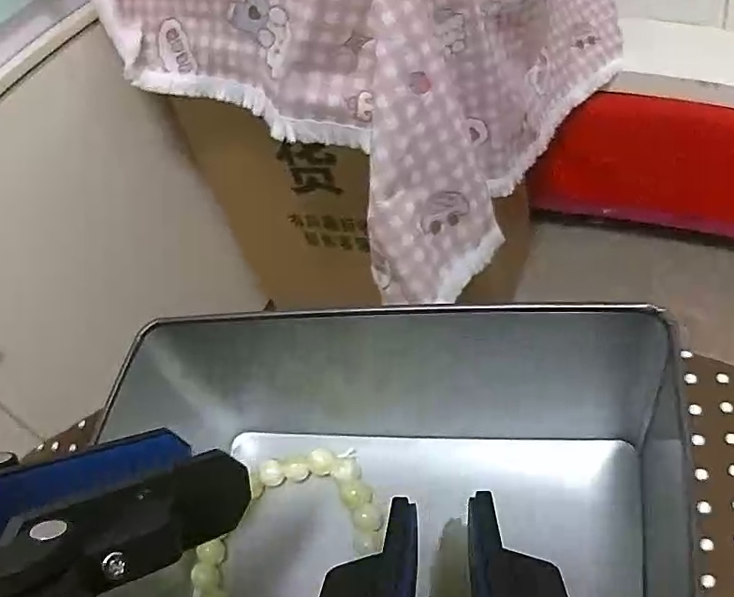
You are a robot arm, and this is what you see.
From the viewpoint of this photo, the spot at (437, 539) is 16 cm away.
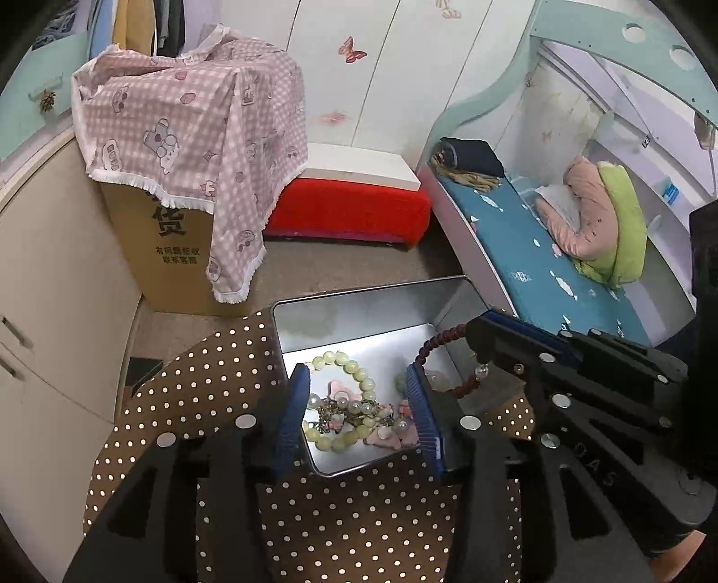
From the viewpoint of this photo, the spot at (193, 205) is 50 cm away.
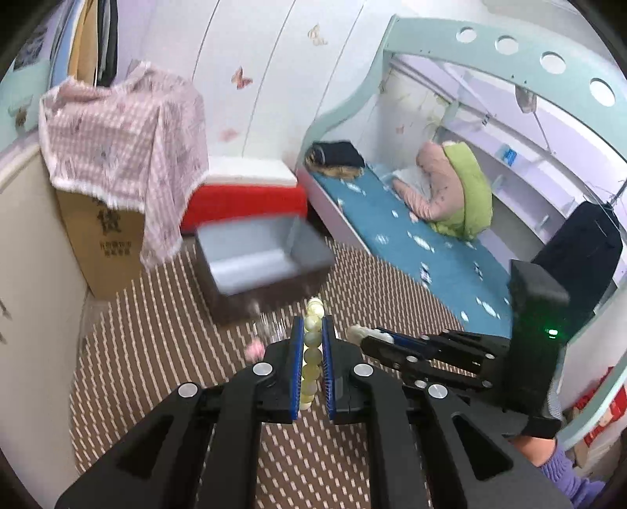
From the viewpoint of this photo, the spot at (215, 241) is 27 cm away.
